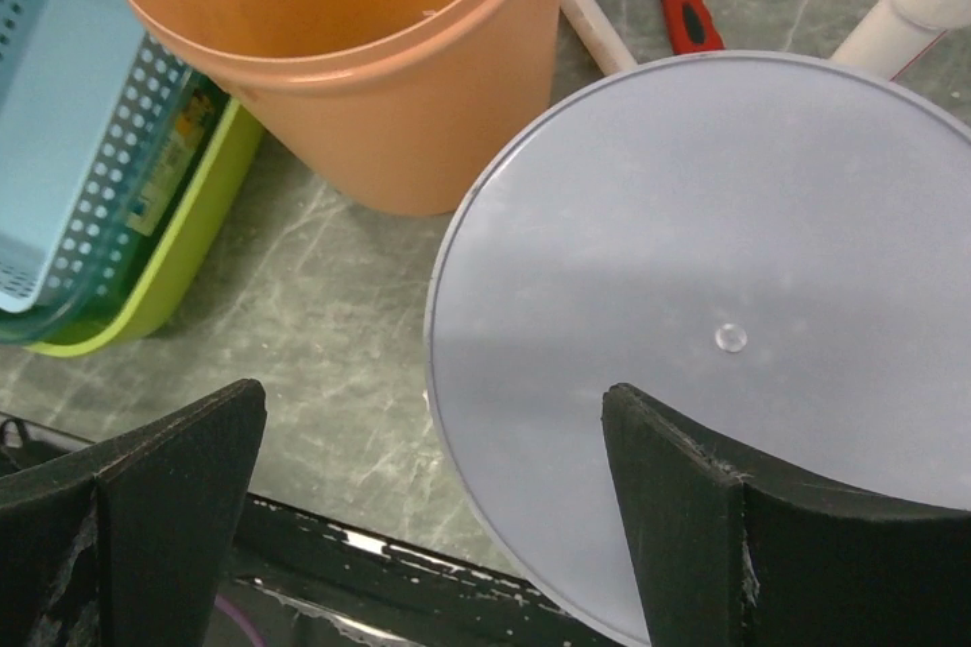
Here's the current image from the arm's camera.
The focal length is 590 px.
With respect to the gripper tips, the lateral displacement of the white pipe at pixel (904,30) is 16.3 cm to the right.
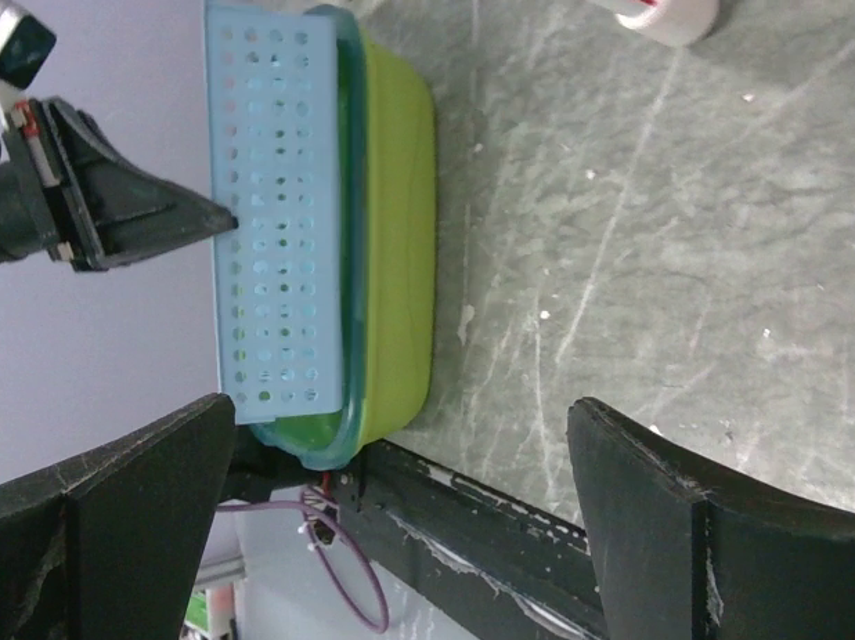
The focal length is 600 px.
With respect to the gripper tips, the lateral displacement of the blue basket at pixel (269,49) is 9.6 cm to the left.
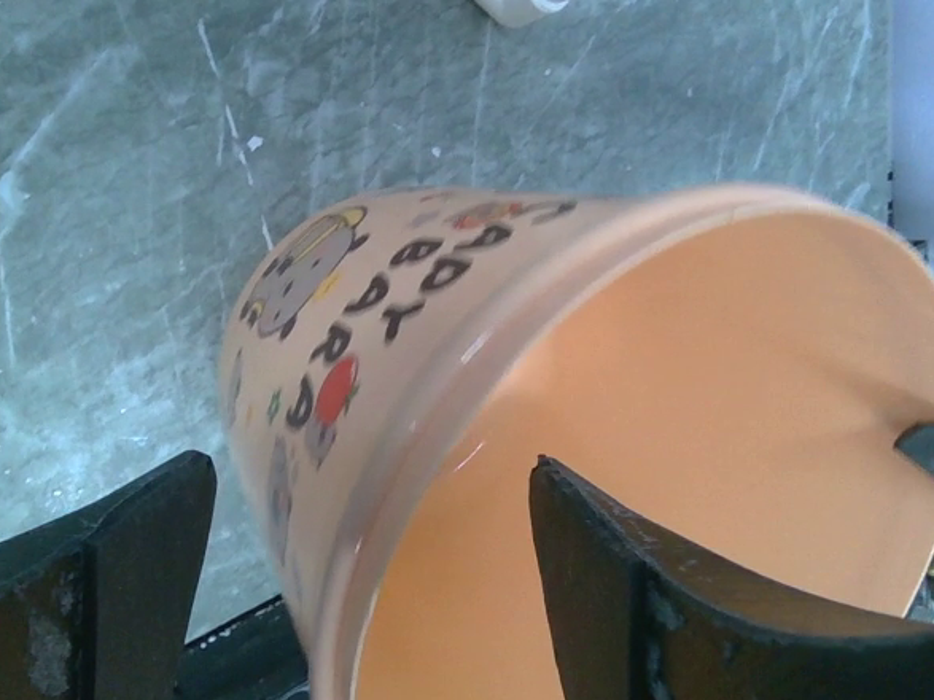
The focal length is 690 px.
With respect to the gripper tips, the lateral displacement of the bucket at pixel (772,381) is 15.5 cm to the right.
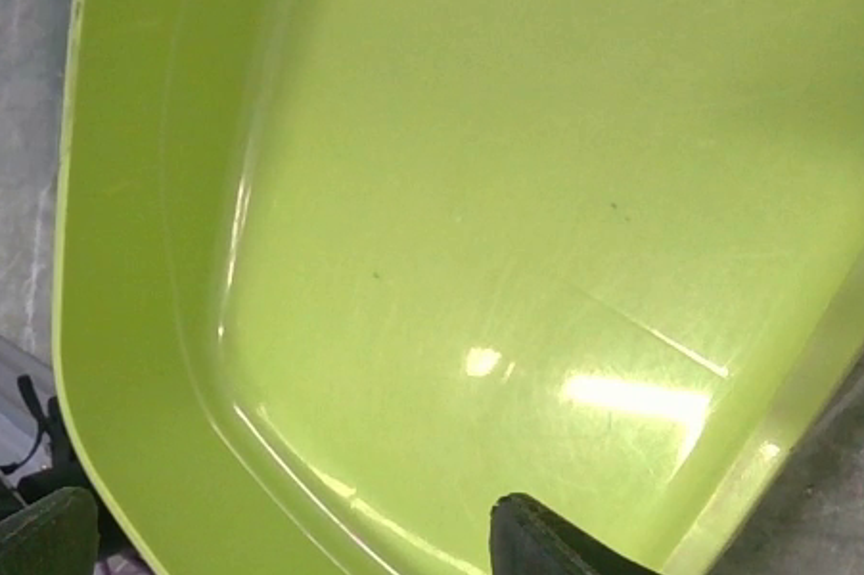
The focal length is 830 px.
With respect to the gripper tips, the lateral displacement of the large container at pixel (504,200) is 6.7 cm to the right.
